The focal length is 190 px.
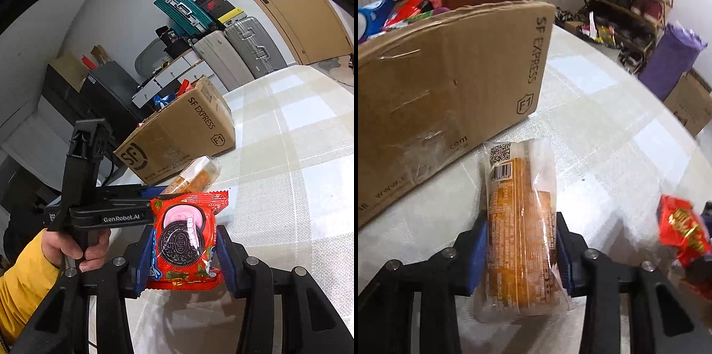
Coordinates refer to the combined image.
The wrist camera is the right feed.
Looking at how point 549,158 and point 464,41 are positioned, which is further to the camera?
point 549,158

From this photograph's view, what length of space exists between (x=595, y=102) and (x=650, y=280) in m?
0.198

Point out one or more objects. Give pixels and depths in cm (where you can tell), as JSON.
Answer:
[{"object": "cardboard box", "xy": [409, 101]}, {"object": "orange snack pack", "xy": [520, 236], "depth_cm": 9.7}]

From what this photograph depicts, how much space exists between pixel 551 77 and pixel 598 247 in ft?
0.655

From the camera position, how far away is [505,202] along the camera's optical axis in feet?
0.348

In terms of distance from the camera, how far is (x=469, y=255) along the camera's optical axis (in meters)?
0.075

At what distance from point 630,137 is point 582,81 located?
10.1cm

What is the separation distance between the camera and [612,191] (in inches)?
6.01

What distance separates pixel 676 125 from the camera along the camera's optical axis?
224 mm

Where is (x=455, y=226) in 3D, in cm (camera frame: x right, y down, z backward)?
(-5.2, 3.3, -12.0)

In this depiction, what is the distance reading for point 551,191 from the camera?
11.1 cm

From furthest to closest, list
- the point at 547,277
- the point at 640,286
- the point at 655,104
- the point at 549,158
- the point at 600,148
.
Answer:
1. the point at 655,104
2. the point at 600,148
3. the point at 549,158
4. the point at 547,277
5. the point at 640,286

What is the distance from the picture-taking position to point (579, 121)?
7.44 inches

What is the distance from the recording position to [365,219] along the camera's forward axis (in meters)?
0.099

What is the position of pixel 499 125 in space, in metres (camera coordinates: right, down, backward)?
(-0.027, -0.040, -0.146)

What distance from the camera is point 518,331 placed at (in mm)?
93

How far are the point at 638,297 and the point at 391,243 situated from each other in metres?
0.146

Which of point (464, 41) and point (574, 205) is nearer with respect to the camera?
point (464, 41)
